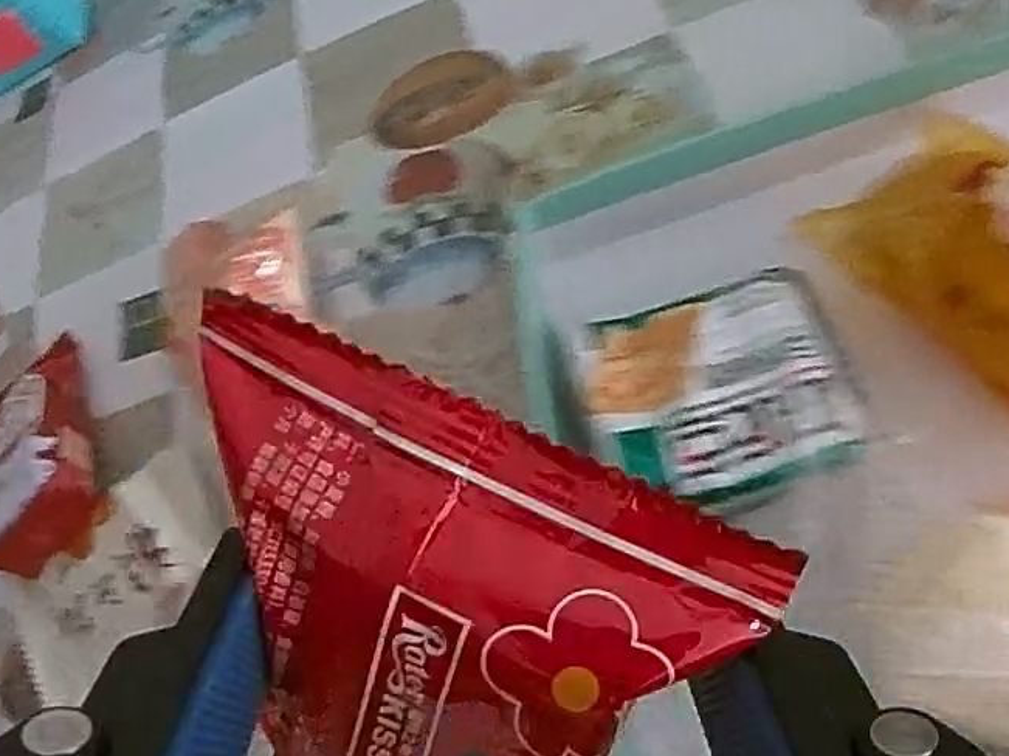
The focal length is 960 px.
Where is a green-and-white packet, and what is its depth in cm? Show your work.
Position in the image: (724, 402)
Edges: (595, 437), (844, 361)
Size in pixels = sqrt((844 - 595)^2 + (437 - 361)^2) = 260 px
Real size ≈ 6.2 cm
Distance = focal length * real size / size in pixels = 960 * 6.2 / 260 = 22.9 cm
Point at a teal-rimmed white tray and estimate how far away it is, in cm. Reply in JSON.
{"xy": [918, 98], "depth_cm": 23.9}
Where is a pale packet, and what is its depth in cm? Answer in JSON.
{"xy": [995, 618], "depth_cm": 15.6}
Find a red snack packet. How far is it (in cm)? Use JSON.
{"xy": [453, 603], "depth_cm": 9.3}
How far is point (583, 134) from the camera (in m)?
0.30
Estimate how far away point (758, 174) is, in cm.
25.7
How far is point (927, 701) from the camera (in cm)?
15.3
